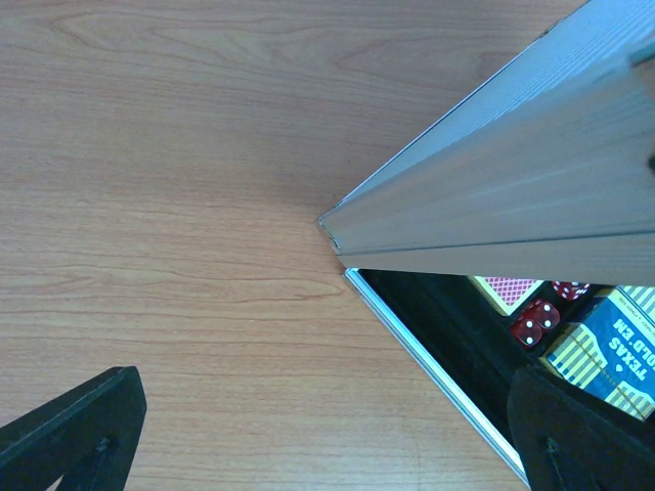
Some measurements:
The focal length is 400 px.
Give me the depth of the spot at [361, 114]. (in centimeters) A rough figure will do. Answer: 28
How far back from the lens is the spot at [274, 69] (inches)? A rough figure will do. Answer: 11
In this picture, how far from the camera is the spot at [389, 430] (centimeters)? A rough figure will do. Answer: 24
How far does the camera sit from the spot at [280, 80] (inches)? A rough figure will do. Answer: 11
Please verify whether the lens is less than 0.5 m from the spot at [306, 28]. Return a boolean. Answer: True
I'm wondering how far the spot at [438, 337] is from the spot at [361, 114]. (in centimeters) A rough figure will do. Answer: 16
